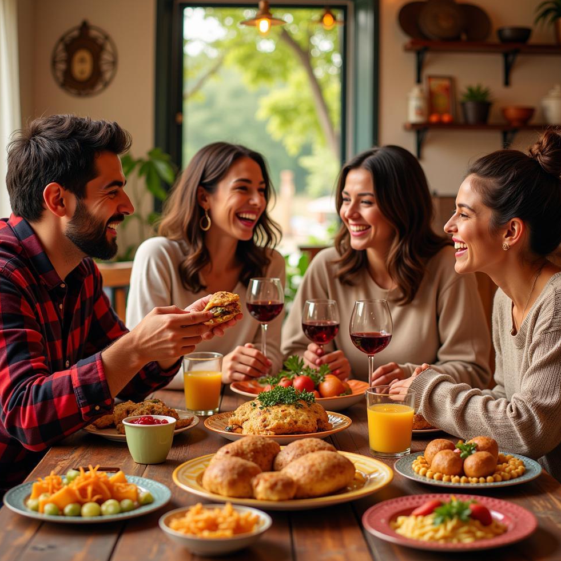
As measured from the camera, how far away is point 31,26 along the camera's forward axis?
4.90m

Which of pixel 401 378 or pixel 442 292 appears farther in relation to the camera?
pixel 442 292

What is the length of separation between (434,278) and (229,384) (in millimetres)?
870

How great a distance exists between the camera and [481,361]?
97.2 inches

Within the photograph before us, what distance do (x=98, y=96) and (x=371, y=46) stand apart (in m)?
1.87

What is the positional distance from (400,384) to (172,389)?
83cm

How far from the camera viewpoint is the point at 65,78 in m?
4.96

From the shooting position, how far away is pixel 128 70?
496 centimetres

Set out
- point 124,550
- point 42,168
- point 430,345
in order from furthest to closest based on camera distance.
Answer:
point 430,345, point 42,168, point 124,550

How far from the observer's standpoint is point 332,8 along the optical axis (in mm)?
5203

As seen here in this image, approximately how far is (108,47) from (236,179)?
2.64 meters

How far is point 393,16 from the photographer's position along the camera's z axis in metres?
4.92

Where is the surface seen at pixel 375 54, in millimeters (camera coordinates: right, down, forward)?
(634, -1511, 4909)

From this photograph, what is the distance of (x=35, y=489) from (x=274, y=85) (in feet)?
27.8

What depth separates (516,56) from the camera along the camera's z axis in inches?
194

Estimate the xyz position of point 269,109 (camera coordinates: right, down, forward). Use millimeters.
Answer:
(-136, -2149, 9256)

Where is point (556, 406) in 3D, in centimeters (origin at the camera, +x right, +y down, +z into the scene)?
(61, 28, 162)

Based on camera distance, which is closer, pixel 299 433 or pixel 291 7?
pixel 299 433

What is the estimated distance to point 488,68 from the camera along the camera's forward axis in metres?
4.98

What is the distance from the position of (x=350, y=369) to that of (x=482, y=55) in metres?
3.29

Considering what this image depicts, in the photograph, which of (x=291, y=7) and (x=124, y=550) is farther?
(x=291, y=7)

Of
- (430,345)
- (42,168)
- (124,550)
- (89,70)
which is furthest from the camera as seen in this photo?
(89,70)

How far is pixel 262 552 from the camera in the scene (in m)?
1.10
